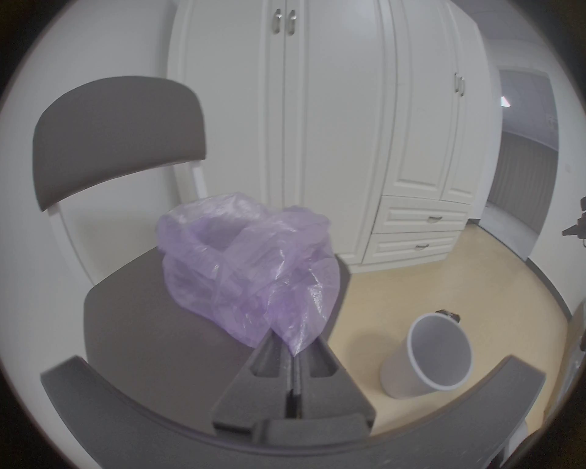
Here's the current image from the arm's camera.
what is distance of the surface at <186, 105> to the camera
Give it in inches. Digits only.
10.0
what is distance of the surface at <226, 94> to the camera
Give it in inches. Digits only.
14.5
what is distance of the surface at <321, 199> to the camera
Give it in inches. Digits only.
23.0
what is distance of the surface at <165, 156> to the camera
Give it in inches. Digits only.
10.1
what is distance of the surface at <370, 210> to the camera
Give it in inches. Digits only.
24.6
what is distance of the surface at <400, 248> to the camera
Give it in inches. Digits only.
29.8
